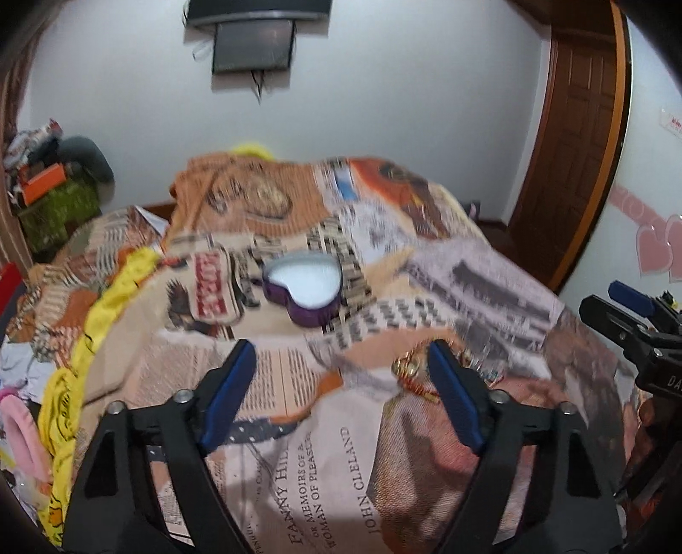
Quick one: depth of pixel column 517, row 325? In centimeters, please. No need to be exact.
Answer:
26cm.
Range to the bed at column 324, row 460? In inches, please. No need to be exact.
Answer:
5in.
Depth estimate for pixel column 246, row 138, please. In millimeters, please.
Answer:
1203mm.
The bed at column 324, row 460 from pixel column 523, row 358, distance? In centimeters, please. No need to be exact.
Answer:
21cm.
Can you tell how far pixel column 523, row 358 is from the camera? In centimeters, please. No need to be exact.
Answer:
20cm.
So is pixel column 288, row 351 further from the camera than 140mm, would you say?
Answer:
Yes.
